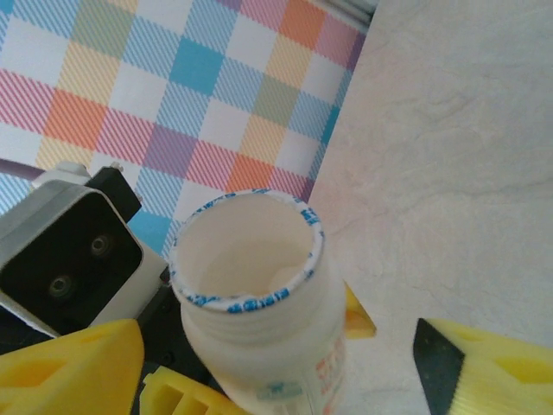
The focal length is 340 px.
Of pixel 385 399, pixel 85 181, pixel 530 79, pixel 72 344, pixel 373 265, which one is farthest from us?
pixel 373 265

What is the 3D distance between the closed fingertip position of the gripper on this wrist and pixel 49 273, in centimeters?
7.3

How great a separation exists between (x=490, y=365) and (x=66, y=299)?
0.392 ft

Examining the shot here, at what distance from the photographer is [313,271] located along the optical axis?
2.72 inches

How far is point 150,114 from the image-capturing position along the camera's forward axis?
65.6cm

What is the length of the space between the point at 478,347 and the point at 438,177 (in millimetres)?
388

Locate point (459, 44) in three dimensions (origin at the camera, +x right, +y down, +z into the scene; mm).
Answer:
(249, -219, 449)

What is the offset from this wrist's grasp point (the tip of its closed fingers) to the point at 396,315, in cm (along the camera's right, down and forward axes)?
(15.2, 9.7, 32.5)

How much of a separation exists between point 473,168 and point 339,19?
1.725 feet

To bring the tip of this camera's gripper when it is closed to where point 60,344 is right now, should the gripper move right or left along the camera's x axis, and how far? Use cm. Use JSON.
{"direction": "left", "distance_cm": 4.9}

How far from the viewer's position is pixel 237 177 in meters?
0.735

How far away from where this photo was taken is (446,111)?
1.430 feet

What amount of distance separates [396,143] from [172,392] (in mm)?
479

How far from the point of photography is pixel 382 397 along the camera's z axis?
15.76 inches

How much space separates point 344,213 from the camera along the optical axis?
58.2 cm

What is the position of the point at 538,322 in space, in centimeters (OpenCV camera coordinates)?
(22.1, 9.5, 27.9)

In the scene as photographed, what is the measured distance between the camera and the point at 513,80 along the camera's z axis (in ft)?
1.183

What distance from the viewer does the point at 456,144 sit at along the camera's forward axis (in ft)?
1.334

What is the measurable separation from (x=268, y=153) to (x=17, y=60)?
47.7cm

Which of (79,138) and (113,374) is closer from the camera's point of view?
(113,374)

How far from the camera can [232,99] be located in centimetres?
70.0

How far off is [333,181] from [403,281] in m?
0.269

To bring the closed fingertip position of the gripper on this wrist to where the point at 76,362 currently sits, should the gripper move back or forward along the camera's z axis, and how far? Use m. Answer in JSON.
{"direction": "back", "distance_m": 0.026}

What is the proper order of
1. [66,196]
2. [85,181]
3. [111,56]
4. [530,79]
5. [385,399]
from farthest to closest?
[111,56], [385,399], [530,79], [85,181], [66,196]

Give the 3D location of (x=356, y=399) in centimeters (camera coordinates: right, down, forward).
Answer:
(10.9, 24.8, 43.7)

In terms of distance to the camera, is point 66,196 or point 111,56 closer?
point 66,196

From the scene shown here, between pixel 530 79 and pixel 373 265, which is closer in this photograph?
pixel 530 79
